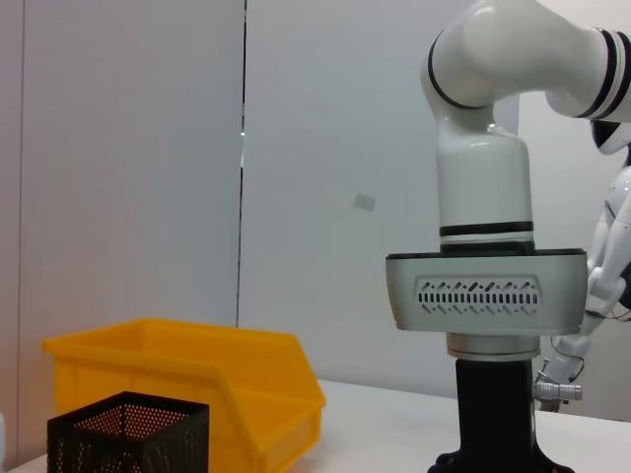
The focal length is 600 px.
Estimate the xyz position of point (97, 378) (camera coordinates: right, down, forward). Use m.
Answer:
(-0.179, 0.119, 0.513)

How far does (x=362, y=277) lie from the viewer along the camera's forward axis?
86.2cm

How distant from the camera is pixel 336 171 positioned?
87.3 cm

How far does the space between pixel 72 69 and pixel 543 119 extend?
84.76 inches

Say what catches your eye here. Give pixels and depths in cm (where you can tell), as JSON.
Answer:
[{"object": "trash can", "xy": [198, 378], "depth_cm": 46.8}, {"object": "pen holder", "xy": [129, 434]}]

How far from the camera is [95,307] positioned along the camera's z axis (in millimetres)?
649

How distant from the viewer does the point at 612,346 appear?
2.27m

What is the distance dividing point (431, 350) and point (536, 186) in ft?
5.82

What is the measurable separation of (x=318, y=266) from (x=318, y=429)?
34.9 centimetres

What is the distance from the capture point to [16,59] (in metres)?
0.55

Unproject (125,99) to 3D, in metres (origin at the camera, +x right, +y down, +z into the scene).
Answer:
(-0.208, -0.159, 0.685)

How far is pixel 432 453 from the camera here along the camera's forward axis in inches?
24.01

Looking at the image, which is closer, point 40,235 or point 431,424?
point 40,235

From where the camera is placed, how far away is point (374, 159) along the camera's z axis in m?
0.86

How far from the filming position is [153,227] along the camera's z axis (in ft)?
2.41

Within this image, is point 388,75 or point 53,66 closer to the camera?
point 53,66

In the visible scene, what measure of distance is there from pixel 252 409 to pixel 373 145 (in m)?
0.43
